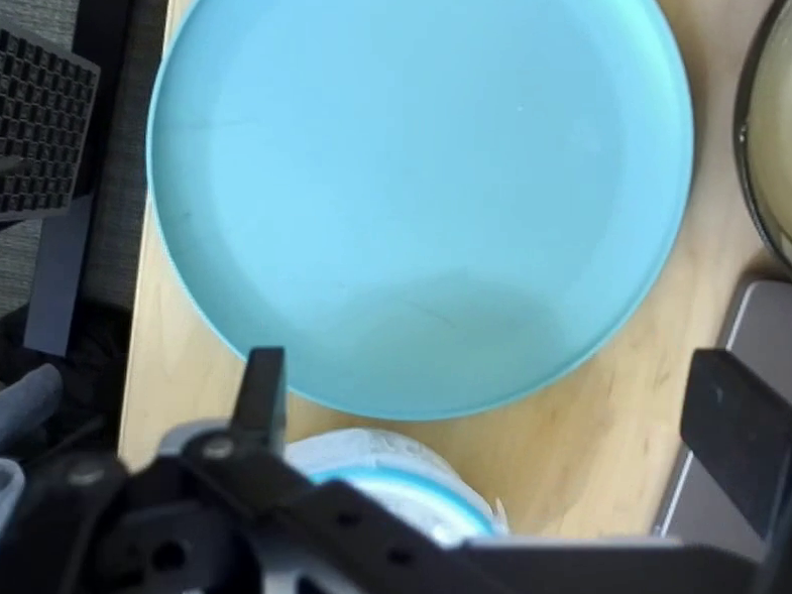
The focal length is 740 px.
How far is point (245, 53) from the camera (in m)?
0.365
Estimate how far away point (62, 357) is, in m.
1.130
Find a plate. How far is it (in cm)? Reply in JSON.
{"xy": [419, 147], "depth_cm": 37.7}
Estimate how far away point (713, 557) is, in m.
0.094
